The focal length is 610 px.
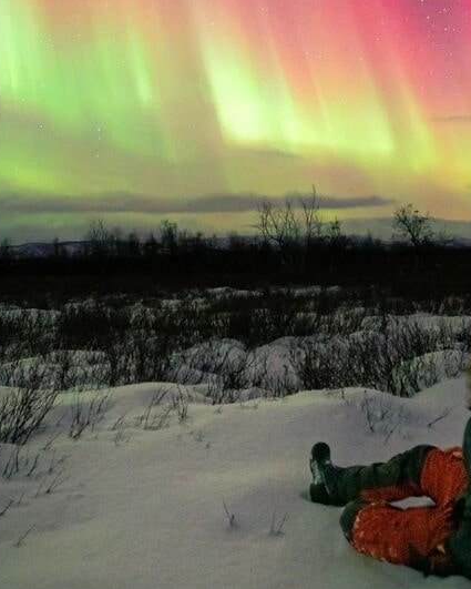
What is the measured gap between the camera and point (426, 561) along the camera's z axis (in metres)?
2.39

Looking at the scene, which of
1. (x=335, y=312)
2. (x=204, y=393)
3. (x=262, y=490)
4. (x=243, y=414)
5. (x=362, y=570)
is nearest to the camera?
(x=362, y=570)

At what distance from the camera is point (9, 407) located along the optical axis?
5.48 meters

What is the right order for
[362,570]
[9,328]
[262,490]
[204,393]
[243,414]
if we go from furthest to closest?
[9,328]
[204,393]
[243,414]
[262,490]
[362,570]

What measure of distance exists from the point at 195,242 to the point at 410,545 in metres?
75.9

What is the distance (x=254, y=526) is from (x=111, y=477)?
1135 mm

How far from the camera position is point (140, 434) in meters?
4.74

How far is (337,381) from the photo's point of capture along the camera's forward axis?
22.9 ft

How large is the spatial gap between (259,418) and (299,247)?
134ft

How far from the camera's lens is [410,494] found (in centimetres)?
270

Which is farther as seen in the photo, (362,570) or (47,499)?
(47,499)

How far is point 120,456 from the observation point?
422 centimetres

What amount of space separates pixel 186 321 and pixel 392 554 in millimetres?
11708

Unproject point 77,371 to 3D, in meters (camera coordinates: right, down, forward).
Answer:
(-2.04, 0.95, 8.01)

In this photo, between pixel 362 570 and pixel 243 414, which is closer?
pixel 362 570

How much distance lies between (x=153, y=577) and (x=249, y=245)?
2786 inches

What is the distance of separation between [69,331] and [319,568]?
10545 millimetres

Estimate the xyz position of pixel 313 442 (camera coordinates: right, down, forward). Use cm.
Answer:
(55, 103, 452)

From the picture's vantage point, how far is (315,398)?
5.54 meters

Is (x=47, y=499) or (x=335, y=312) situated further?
(x=335, y=312)

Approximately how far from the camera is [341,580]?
99.8 inches

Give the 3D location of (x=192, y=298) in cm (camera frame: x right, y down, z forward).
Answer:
(-158, 8, 2236)

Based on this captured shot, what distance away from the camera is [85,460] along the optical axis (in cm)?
416
